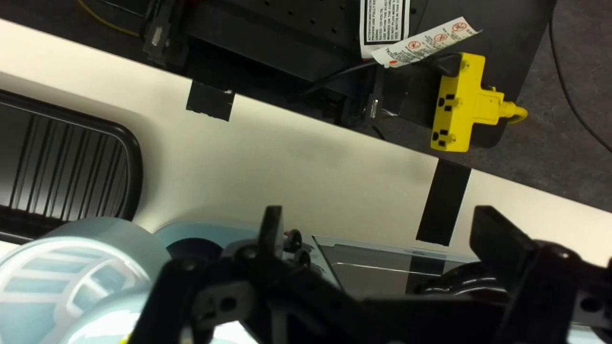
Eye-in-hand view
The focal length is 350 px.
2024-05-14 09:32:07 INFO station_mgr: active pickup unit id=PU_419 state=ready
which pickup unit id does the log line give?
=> The log gives the pickup unit id as PU_419.
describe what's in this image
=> A wrist or gripper camera looks down past dark gripper jaws at a pale surface with black tape strips, a black ridged tray and light blue items on it, and a yellow multi-outlet adapter beyond its edge.
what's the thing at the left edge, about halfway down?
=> a black ridged tray
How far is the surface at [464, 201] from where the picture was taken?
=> About 46.7 centimeters
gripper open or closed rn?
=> It's open, with a wide gap between the two jaws.
